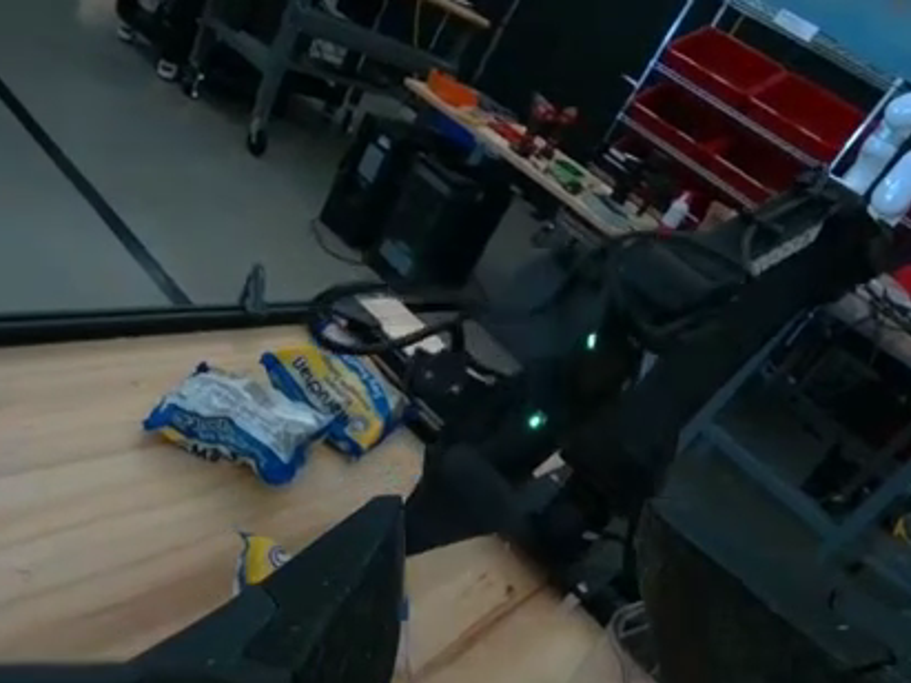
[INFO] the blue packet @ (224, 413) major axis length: 11.3 centimetres
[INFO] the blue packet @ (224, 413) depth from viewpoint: 55.7 centimetres
